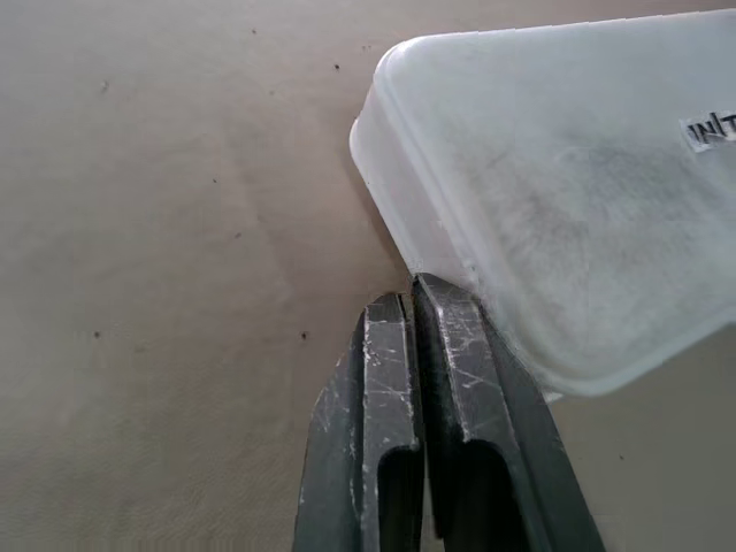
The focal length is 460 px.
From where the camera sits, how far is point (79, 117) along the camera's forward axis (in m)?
0.114

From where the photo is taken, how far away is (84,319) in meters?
0.094

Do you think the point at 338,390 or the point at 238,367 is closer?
the point at 338,390

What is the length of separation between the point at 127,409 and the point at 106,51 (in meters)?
0.098

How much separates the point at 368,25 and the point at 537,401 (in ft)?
0.450

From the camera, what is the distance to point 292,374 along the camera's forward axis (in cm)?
9.8

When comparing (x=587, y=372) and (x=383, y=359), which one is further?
(x=587, y=372)

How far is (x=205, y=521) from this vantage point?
83mm

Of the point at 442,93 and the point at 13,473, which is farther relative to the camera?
the point at 442,93

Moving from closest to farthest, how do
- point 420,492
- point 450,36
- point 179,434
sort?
point 420,492 → point 179,434 → point 450,36

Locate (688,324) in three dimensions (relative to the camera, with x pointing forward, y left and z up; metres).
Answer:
(0.098, -0.070, -0.010)

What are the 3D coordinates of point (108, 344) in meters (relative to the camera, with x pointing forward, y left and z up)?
(0.093, 0.053, -0.014)

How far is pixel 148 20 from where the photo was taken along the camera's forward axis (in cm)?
13.1

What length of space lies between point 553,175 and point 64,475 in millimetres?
117

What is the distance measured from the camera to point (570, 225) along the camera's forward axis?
100 mm

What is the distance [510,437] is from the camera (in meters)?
0.058

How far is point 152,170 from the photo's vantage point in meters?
0.112

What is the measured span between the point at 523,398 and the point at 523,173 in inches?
2.25

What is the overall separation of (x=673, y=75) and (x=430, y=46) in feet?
0.248

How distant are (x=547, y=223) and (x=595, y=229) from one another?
0.012 m

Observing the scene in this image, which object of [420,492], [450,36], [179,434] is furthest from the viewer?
[450,36]

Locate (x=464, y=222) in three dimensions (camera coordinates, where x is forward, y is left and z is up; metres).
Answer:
(0.096, -0.020, 0.012)

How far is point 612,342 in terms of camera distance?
9.2cm
